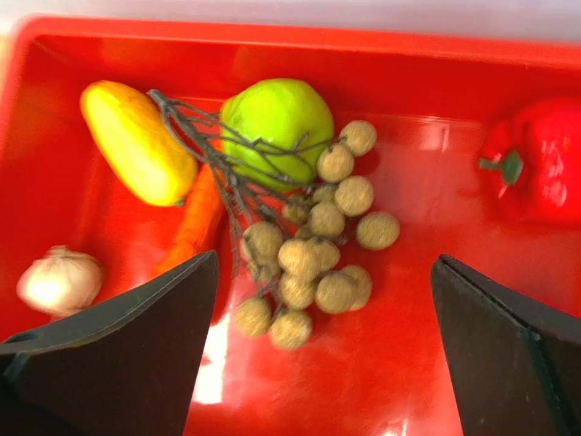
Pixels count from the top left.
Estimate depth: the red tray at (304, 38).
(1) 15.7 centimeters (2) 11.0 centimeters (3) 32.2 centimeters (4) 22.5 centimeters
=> (4) 22.5 centimeters
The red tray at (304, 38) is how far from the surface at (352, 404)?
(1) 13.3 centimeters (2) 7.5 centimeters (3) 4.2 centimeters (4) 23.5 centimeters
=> (4) 23.5 centimeters
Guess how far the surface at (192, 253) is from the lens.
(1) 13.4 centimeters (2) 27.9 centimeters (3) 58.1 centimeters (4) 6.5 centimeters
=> (2) 27.9 centimeters
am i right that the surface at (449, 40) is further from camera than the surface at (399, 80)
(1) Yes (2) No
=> (2) No
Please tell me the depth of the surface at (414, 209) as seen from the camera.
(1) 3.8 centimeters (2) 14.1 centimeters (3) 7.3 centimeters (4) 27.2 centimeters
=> (4) 27.2 centimeters
